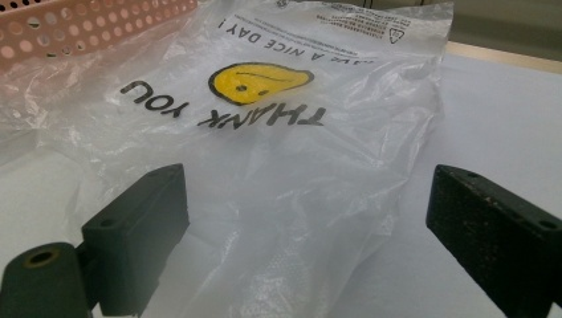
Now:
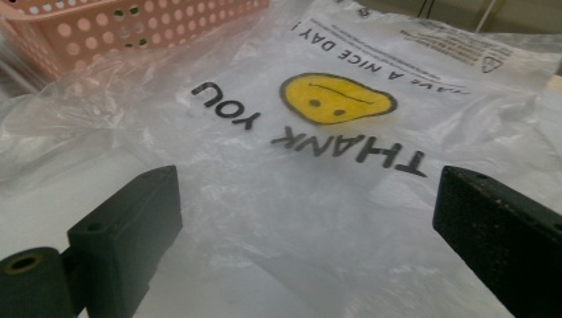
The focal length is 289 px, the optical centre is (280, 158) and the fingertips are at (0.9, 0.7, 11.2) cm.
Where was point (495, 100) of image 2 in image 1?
[401, 64]
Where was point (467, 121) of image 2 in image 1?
[372, 82]
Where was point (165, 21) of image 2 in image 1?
[87, 28]
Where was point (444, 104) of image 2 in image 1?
[357, 72]
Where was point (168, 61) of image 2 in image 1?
[94, 64]
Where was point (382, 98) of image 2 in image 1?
[302, 75]
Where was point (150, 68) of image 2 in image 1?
[74, 71]
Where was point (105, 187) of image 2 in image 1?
[28, 182]
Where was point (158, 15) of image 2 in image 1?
[78, 22]
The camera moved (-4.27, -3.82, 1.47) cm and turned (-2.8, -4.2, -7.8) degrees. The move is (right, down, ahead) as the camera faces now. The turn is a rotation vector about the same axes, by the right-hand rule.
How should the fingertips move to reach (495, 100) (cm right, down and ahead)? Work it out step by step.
Same point in image 1: (401, 64)
Lens distortion: small
Corrected for the turn = (401, 64) rotated by (2.8, 4.2, 7.8) degrees = (442, 64)
Disparity in x = 442 − 495 = -53 px
Pixels from centre = 442 − 280 = 162 px
Depth = (focal length × move right − pixels from centre × move ahead) ÷ disparity = (289 × (-4.27) − 162 × 1.47) ÷ (-53) = (-1234.03 − 238.14) ÷ (-53) = -1472.17 ÷ (-53) = 27.8 cm
Right of the camera ≈ 20.9 cm
Down from the camera ≈ -5.7 cm
From the fingertips = (right, down, depth) − fingertips = (20.9, -5.7, 27.8) − (0.9, 0.7, 11.2) = (20.0, -6.4, 16.6) cm
Between the fingers? no
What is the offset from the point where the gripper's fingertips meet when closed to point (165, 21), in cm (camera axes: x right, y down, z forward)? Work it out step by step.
Same point in image 1: (87, 28)
Lens distortion: small
Corrected for the turn = (87, 28) rotated by (2.8, 4.2, 7.8) degrees = (131, -7)
Disparity in x = 131 − 165 = -34 px
Pixels from centre = 131 − 280 = -149 px
Depth = (focal length × move right − pixels from centre × move ahead) ÷ disparity = (289 × (-4.27) − (-149) × 1.47) ÷ (-34) = (-1234.03 − (-219.03)) ÷ (-34) = -1015 ÷ (-34) = 29.9 cm
Right of the camera ≈ -12.1 cm
Down from the camera ≈ -14.3 cm
From the fingertips = (right, down, depth) − fingertips = (-12.1, -14.3, 29.9) − (0.9, 0.7, 11.2) = (-13.0, -15.0, 18.7) cm
Between the fingers? no
